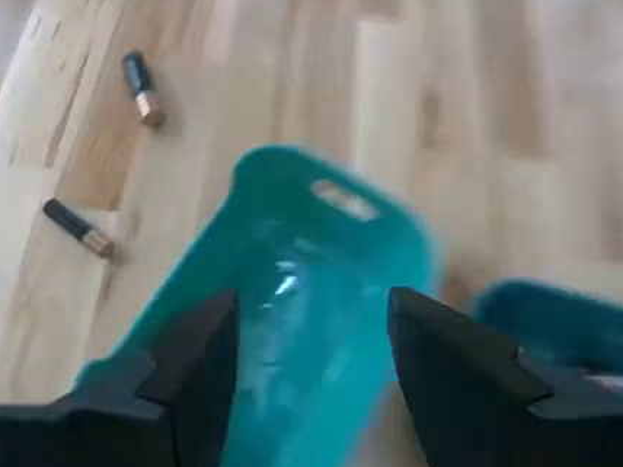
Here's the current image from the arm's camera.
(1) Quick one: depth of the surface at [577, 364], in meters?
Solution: Looks like 0.262 meters.
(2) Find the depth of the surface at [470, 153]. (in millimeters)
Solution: About 311 millimeters.
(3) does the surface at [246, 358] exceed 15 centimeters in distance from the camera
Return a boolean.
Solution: True
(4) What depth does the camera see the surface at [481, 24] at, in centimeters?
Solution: Somewhere near 35.5 centimeters.
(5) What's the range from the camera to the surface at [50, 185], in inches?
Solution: That's 10.2 inches.
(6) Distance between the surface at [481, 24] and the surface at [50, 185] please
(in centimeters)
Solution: About 31.8 centimeters apart.
